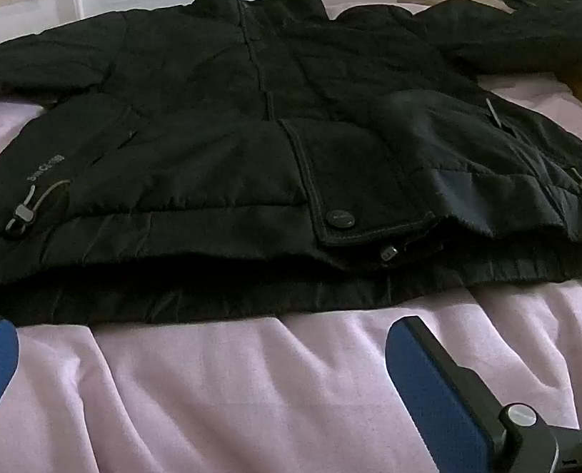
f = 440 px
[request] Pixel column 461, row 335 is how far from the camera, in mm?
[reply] Approx. 203 millimetres.
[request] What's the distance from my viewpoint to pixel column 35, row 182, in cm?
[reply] Approx. 21.9 centimetres.
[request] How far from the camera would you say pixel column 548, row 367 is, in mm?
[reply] Approx. 188 millimetres.
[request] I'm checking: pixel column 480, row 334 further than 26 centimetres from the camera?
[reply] Nope.
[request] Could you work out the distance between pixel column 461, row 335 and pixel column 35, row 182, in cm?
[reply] Approx. 24.5 centimetres.
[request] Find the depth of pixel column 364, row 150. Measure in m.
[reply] Approx. 0.248 metres.
